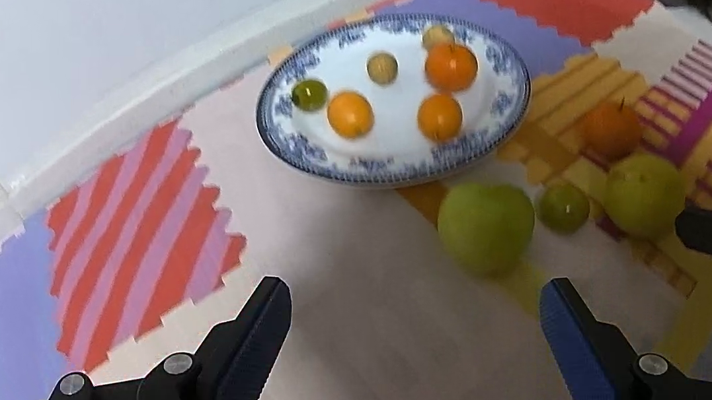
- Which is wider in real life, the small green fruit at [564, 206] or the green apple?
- The green apple.
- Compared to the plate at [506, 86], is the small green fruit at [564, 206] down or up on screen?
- Down.
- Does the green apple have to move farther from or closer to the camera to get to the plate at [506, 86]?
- Farther.
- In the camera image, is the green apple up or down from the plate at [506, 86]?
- Down.
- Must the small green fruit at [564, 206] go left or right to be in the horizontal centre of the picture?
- Left.
